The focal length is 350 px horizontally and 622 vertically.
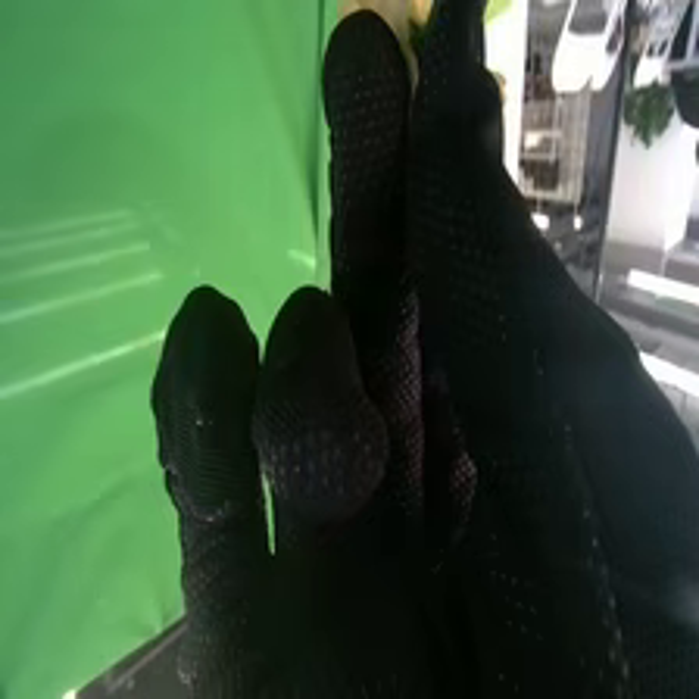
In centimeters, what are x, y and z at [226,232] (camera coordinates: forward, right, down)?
(108.8, -39.1, -20.0)

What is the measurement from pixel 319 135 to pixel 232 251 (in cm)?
37.4

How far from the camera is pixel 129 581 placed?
4.077ft

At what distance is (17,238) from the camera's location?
2.811ft

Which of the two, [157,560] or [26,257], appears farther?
[157,560]

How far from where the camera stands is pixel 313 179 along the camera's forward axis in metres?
1.227

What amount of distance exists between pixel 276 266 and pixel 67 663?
3.340ft

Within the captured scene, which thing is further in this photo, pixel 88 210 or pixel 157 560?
pixel 157 560

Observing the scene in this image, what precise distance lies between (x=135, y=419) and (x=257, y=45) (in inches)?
30.10

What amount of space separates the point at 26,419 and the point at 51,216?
331 mm

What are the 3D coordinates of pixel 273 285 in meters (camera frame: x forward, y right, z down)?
(1.194, -0.270, -0.117)

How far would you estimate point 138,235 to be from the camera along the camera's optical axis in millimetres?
992

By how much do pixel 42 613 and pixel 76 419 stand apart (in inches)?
15.43

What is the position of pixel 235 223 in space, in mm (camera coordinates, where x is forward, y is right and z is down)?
(1098, -365, -218)

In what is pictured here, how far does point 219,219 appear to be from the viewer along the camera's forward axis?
107.3 centimetres

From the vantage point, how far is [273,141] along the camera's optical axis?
1115mm

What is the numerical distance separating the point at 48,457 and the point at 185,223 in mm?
542

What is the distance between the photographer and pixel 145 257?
3.322 feet

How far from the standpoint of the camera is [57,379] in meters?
0.975

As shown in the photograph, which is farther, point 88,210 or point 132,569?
point 132,569

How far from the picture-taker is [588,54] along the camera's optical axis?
2.122m
